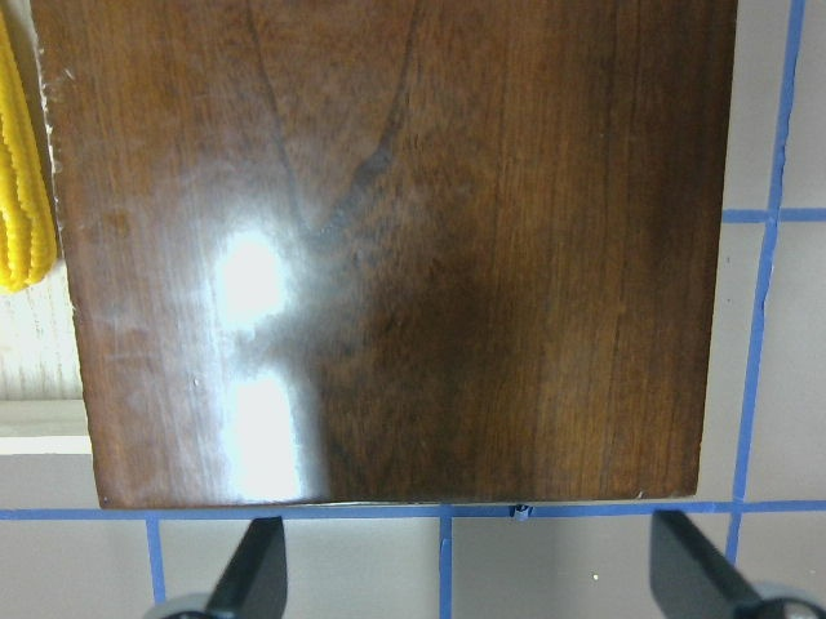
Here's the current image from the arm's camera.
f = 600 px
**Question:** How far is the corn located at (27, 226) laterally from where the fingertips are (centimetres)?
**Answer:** Left: 20.1 centimetres.

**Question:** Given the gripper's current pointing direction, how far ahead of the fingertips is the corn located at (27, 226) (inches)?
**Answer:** Approximately 5.4 inches.

